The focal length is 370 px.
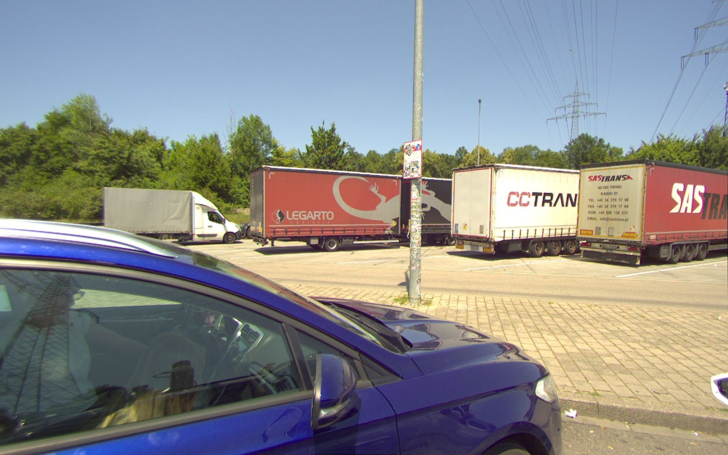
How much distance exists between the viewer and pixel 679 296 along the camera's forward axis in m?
8.13

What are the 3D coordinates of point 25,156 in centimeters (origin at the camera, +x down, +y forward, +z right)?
(-729, 3837, -3508)

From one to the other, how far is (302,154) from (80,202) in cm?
2296

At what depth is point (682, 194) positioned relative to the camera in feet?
52.5

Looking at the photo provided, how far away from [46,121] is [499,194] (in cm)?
6213

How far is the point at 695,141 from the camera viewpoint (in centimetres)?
3645

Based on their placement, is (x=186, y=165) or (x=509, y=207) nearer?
(x=509, y=207)

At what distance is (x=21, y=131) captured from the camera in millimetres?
39133

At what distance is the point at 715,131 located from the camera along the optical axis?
36.0 metres

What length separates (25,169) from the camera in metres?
35.9

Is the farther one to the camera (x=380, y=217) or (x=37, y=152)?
(x=37, y=152)

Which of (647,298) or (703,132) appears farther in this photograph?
(703,132)

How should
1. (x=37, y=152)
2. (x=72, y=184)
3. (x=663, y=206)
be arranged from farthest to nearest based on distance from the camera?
(x=37, y=152) → (x=72, y=184) → (x=663, y=206)

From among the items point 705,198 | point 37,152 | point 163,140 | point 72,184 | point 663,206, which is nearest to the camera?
point 663,206

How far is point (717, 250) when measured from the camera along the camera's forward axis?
19.7 meters

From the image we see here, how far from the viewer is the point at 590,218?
52.1 feet

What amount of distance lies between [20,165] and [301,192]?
124 feet

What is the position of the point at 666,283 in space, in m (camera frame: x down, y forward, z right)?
(1.40, 10.13, 8.13)

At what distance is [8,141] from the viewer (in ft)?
123

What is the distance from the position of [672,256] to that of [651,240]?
2.49 m

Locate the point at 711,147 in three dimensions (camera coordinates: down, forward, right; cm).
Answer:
(-759, 3575, 3299)

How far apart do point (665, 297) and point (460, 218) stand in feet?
32.2

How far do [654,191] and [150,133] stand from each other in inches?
2145
